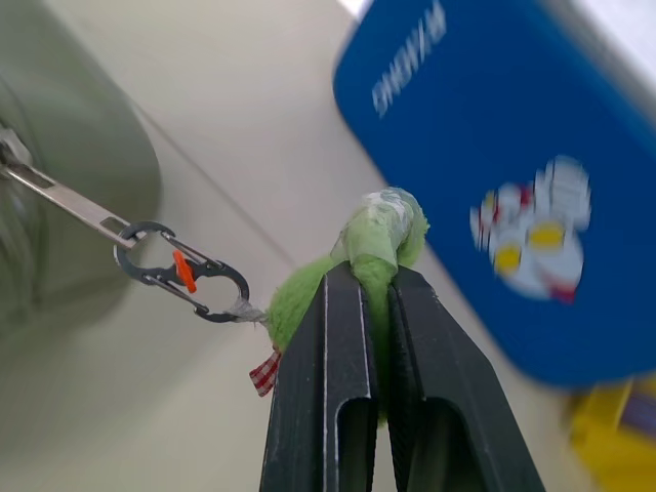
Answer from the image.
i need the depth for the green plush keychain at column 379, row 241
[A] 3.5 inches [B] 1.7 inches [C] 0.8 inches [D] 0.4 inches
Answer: [A] 3.5 inches
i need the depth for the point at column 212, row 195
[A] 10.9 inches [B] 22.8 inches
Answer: [A] 10.9 inches
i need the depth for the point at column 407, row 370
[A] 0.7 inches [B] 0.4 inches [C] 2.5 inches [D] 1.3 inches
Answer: [C] 2.5 inches
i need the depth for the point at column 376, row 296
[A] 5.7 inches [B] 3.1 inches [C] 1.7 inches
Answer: [B] 3.1 inches
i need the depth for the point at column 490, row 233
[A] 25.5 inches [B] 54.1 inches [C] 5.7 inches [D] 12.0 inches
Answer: [D] 12.0 inches
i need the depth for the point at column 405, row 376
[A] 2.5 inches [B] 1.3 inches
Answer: [A] 2.5 inches
